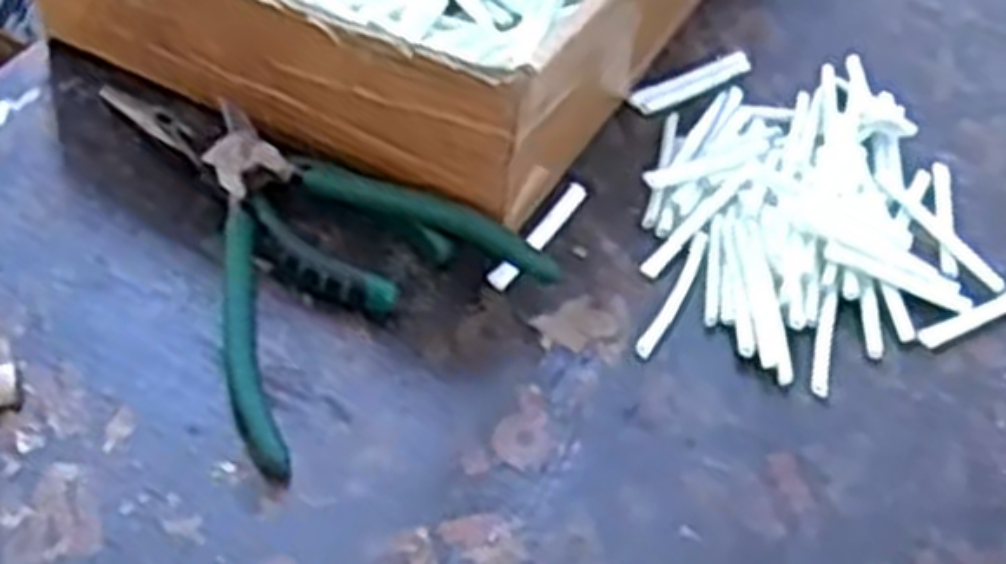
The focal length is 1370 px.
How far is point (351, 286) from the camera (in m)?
0.502
